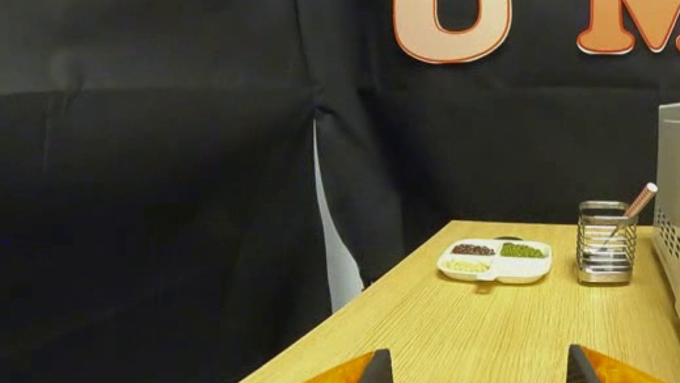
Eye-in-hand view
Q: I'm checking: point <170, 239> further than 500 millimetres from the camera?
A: yep
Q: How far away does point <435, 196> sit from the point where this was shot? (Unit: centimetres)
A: I'd estimate 98.1 centimetres.
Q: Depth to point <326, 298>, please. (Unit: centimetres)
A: About 112.3 centimetres.
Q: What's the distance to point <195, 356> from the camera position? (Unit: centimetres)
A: Depth: 74.9 centimetres.
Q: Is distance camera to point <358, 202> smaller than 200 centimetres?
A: yep
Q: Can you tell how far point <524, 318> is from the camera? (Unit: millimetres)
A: 414 millimetres, roughly.
